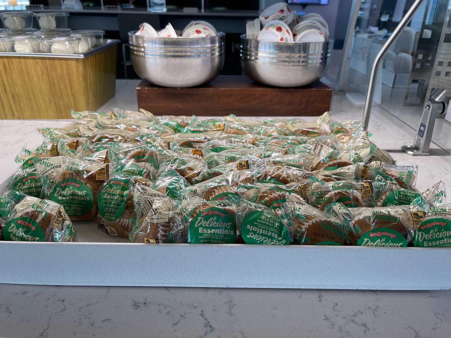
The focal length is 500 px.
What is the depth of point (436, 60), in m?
1.31
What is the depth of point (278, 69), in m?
1.33
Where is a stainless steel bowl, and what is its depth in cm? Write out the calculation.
Pixel: (177, 59)
Endpoints: (131, 58), (223, 60)
Size in pixels = sqrt((223 - 131)^2 + (60 - 58)^2) = 92 px
True size ≈ 24.4 cm
Depth = focal length * true size / size in pixels = 500 * 24.4 / 92 = 132.6 cm
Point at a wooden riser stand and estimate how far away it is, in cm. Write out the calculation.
Pixel: (235, 98)
Endpoints: (137, 97), (329, 100)
Size in pixels = sqrt((329 - 137)^2 + (100 - 97)^2) = 192 px
True size ≈ 53.6 cm
Depth = focal length * true size / size in pixels = 500 * 53.6 / 192 = 139.6 cm
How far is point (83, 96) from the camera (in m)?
1.34
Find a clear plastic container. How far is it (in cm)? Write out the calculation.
Pixel: (61, 45)
Endpoints: (41, 45), (79, 45)
Size in pixels = 79 - 41 = 38 px
True size ≈ 9.9 cm
Depth = focal length * true size / size in pixels = 500 * 9.9 / 38 = 130.3 cm
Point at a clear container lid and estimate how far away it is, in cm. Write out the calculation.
Pixel: (61, 39)
Endpoints: (41, 40), (80, 39)
Size in pixels = sqrt((80 - 41)^2 + (40 - 39)^2) = 39 px
True size ≈ 10.3 cm
Depth = focal length * true size / size in pixels = 500 * 10.3 / 39 = 132.1 cm
